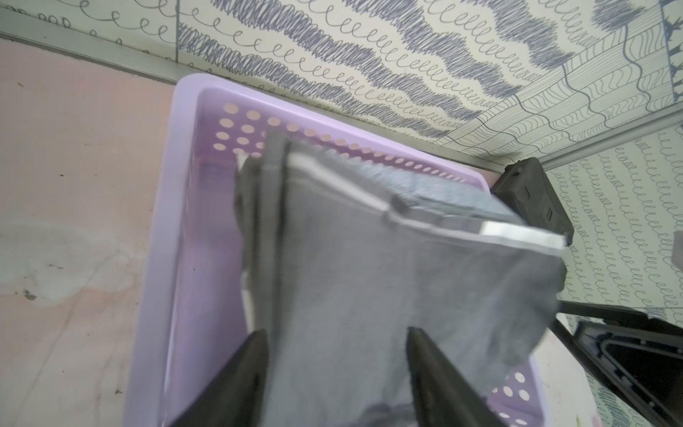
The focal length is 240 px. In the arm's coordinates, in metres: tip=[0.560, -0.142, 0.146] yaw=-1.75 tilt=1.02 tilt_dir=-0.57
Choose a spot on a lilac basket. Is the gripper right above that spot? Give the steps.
Lilac basket: pixel (190, 334)
Spot straight below the gripper: (260, 336)
Gap right in the image ≈ -0.046 m
Gap up in the image ≈ 0.002 m
Image right, in the arm's axes = (cos(yaw), sin(yaw)) = (cos(-1.75), sin(-1.75)) = (-0.178, -0.984)
Image up, in the arm's axes = (-sin(yaw), cos(yaw)) = (0.984, -0.178)
Move = gap right × image right + gap up × image up = -0.046 × (-0.178, -0.984) + 0.002 × (0.984, -0.178) = (0.010, 0.045) m
New position = tip + move = (0.560, -0.142) + (0.010, 0.045) = (0.570, -0.097) m
Distance to move = √(0.010² + 0.045²) = 0.046 m
Lined up (within 0.02 m)? 0.046 ≥ 0.02, so no
